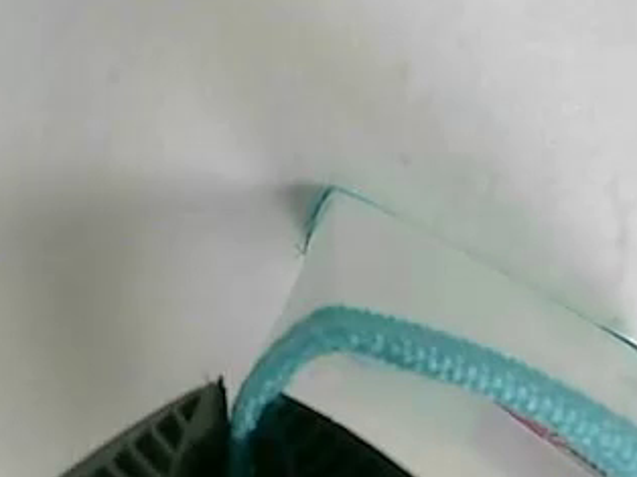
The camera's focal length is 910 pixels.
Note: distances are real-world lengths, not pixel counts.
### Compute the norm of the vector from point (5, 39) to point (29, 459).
5.5 inches

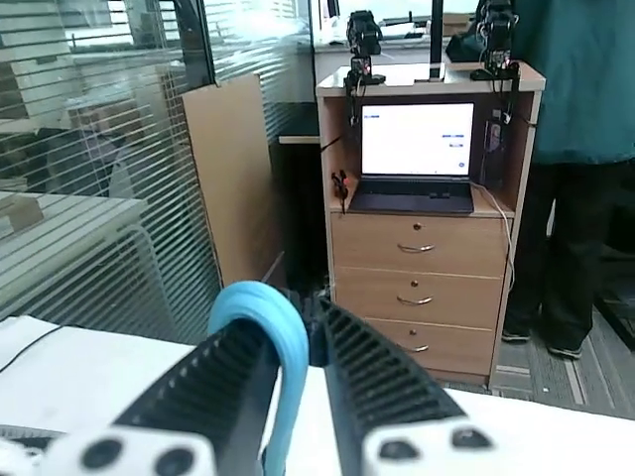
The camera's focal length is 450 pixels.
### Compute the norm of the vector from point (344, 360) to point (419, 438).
1.2 inches

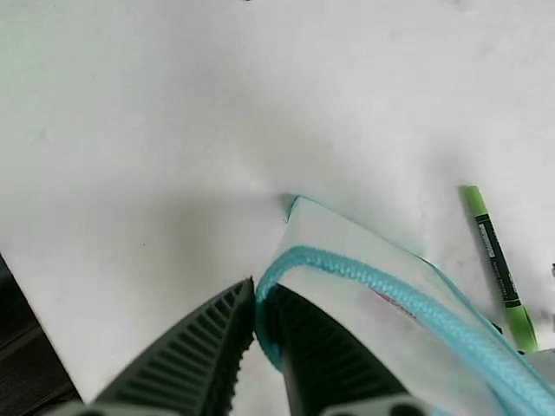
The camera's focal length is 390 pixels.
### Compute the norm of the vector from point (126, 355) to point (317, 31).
12.0 inches

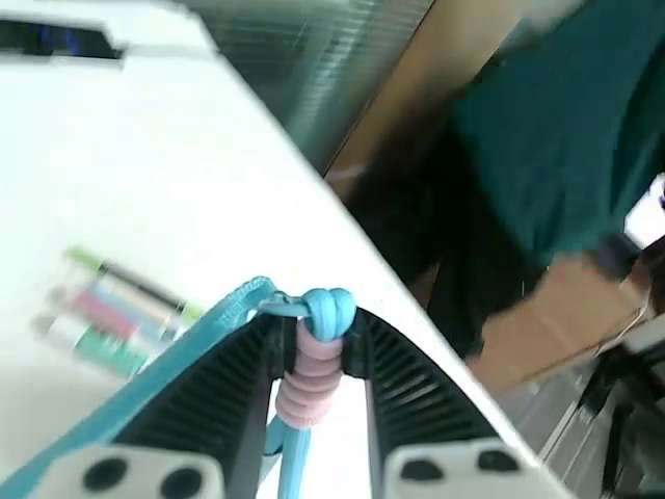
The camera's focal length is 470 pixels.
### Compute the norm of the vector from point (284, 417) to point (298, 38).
37.0 inches

